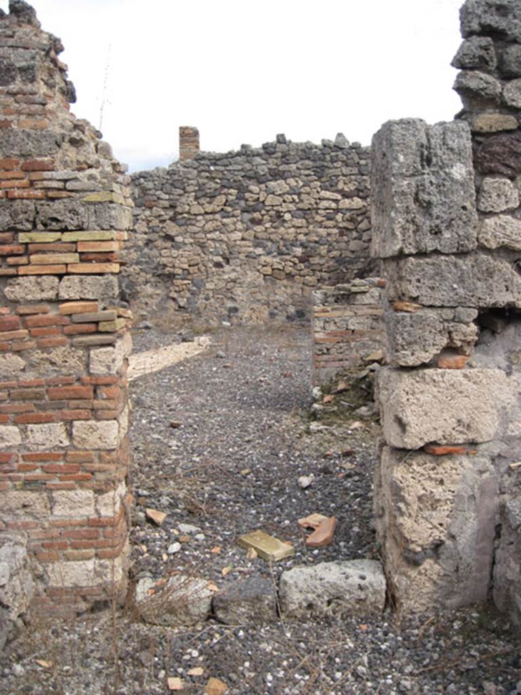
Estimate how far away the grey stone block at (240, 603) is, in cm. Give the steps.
Opposite edges: (211, 600), (277, 600)
Real size: about 35.7 cm
Size in pixels = 277 - 211 = 66 px
Focal length: about 670 px
Depth = focal length * real size / size in pixels = 670 * 35.7 / 66 = 362.4 cm
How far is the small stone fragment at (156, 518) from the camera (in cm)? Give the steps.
Opposite edges: (144, 511), (166, 518)
Real size: about 15.5 cm
Size in pixels = sqrt((166 - 144)^2 + (518 - 511)^2) = 23 px
Depth = focal length * real size / size in pixels = 670 * 15.5 / 23 = 451.5 cm
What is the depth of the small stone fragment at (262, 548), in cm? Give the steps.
Opposite edges: (241, 535), (289, 556)
Real size: about 32.9 cm
Size in pixels = sqrt((289 - 241)^2 + (556 - 535)^2) = 52 px
Depth = focal length * real size / size in pixels = 670 * 32.9 / 52 = 423.9 cm
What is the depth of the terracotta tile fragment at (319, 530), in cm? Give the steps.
Opposite edges: (331, 516), (314, 546)
Real size: about 22.2 cm
Size in pixels = sqrt((331 - 314)^2 + (546 - 516)^2) = 34 px
Depth = focal length * real size / size in pixels = 670 * 22.2 / 34 = 437.5 cm
